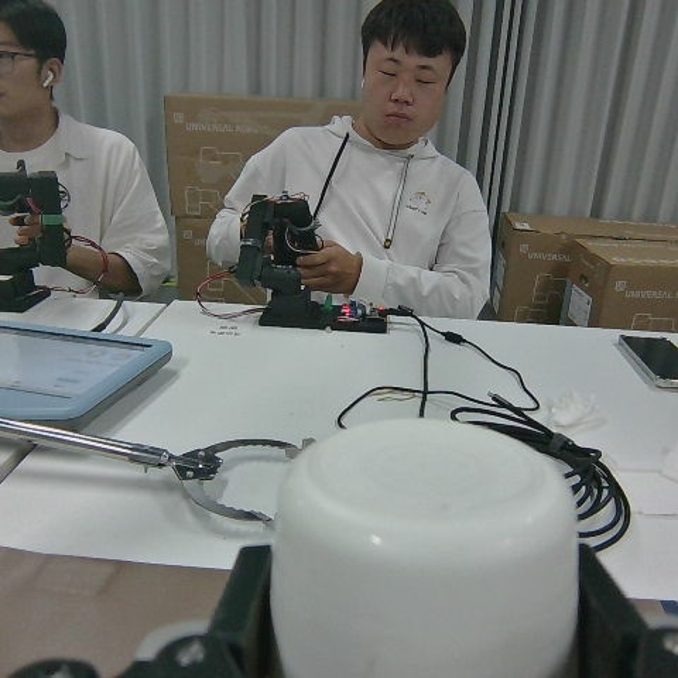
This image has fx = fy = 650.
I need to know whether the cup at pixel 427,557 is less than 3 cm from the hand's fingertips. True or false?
False.

